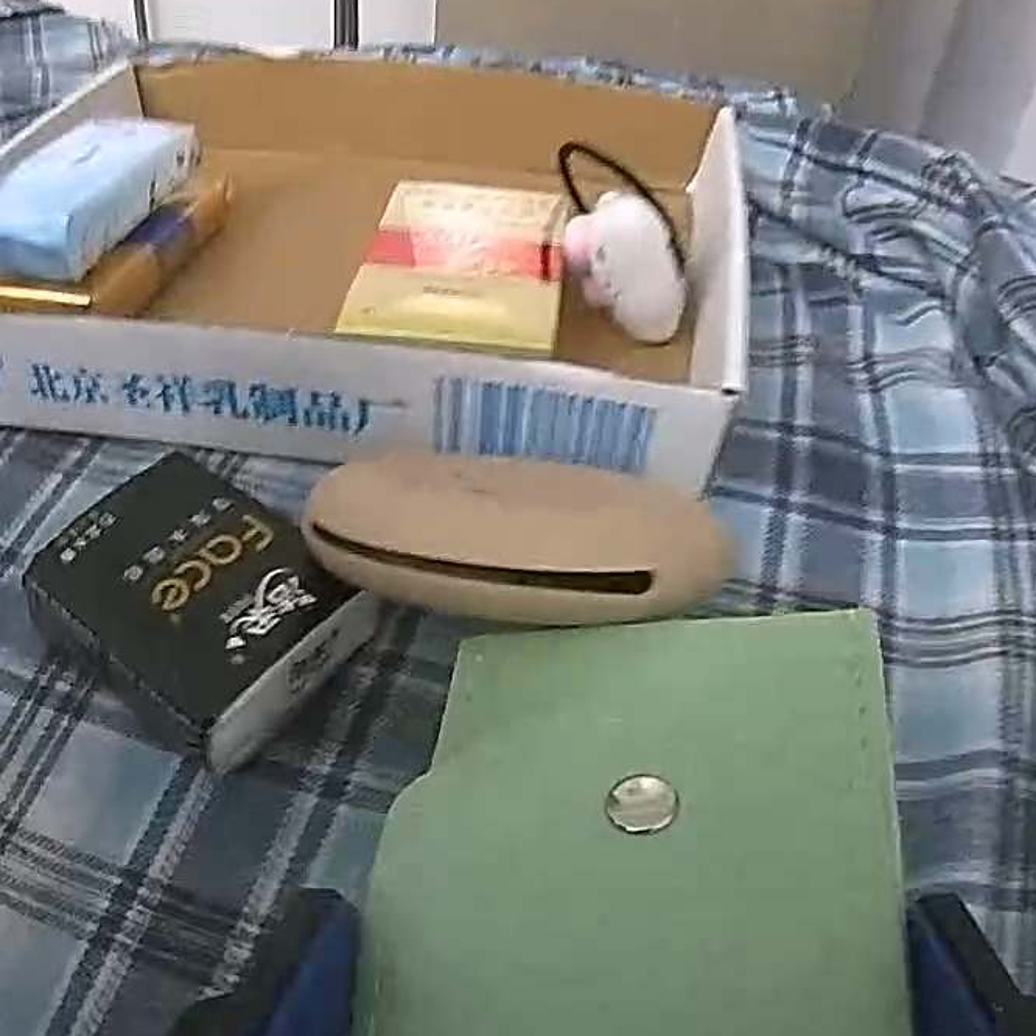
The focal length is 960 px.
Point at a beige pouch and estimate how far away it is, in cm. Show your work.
Location: (515, 554)
Edge pixels: (303, 518), (732, 568)
Size in pixels = sqrt((732 - 303)^2 + (568 - 518)^2) = 432 px
True size: about 7.6 cm
Depth = focal length * true size / size in pixels = 960 * 7.6 / 432 = 16.9 cm
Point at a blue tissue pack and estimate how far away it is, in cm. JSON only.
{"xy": [80, 204], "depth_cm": 20.9}
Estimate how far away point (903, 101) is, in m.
1.445
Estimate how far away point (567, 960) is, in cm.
11.4
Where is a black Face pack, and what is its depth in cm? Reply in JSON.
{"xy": [196, 593], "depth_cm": 17.1}
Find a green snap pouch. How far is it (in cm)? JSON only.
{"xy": [647, 943], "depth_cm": 11.4}
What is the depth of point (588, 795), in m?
0.128
